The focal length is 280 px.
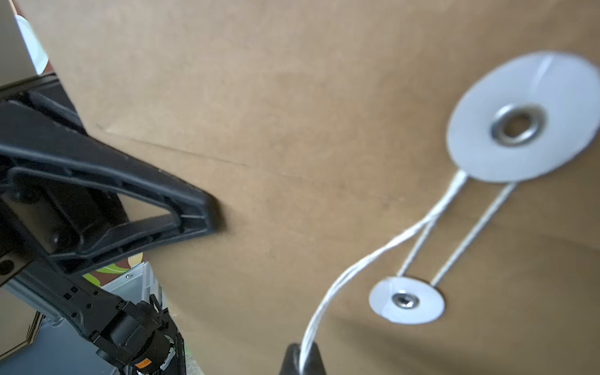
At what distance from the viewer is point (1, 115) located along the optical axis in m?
0.09

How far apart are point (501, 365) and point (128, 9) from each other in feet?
0.48

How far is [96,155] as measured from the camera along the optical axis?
3.57 inches

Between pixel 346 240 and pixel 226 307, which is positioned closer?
pixel 346 240

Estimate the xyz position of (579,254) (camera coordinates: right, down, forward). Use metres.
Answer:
(0.063, 0.014, 0.061)

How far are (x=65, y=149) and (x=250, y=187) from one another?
0.202 feet

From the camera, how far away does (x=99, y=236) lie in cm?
11.6

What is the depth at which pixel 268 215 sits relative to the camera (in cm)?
8.9

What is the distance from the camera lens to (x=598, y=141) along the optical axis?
0.05m

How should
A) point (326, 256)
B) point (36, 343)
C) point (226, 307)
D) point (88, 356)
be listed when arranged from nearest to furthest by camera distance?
point (326, 256) < point (226, 307) < point (88, 356) < point (36, 343)

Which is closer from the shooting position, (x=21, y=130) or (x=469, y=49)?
(x=469, y=49)

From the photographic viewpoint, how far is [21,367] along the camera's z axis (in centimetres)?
58.3

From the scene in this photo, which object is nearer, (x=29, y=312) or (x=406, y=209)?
(x=406, y=209)

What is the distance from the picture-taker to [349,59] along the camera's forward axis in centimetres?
5.6

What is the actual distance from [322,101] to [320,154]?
13mm

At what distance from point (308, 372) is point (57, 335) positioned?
2.722ft

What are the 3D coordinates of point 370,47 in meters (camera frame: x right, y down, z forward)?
(0.013, -0.024, 0.053)

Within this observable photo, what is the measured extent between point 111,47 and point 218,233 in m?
0.06

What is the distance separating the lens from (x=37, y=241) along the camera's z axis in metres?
0.10

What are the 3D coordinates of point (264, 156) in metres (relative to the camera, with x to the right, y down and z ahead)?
(-0.010, -0.008, 0.076)

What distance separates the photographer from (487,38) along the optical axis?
0.05m

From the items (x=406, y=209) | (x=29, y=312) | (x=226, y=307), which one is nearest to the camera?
(x=406, y=209)

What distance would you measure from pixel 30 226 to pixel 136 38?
0.08 m
